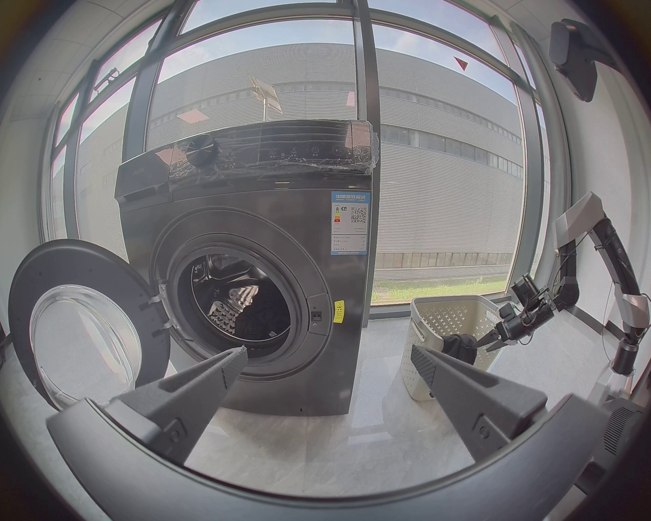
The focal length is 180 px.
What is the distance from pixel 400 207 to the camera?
0.912 m

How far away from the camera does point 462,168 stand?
0.843 m

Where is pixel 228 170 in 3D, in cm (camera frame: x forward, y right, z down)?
(25.6, -16.4, -15.3)

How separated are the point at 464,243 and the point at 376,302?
0.736m

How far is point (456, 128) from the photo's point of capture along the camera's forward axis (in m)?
0.750

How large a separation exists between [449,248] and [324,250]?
1069mm

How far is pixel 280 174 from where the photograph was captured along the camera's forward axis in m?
0.266

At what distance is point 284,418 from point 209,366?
26.68 inches

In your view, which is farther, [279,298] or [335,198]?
[279,298]

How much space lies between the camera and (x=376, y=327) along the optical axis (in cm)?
101.0

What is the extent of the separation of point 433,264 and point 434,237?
18.3cm

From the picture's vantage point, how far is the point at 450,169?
84.7 centimetres

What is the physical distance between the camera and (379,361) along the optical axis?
2.494ft

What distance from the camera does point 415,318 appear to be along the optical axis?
0.557 m

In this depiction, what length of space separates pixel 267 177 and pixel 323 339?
350 mm

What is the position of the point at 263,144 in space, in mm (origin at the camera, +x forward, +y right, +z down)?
(251, -101, -193)

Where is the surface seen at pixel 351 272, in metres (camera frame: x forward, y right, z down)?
(0.331, 0.051, 0.024)

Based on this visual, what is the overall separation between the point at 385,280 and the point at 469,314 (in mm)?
514

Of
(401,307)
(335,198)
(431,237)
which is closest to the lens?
(335,198)

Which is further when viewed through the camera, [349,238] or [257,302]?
[257,302]

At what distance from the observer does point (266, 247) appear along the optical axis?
0.317 metres

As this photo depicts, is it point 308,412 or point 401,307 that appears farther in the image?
point 401,307

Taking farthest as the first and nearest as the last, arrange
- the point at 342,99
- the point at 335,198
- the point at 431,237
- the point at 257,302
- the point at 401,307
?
the point at 401,307
the point at 431,237
the point at 342,99
the point at 257,302
the point at 335,198
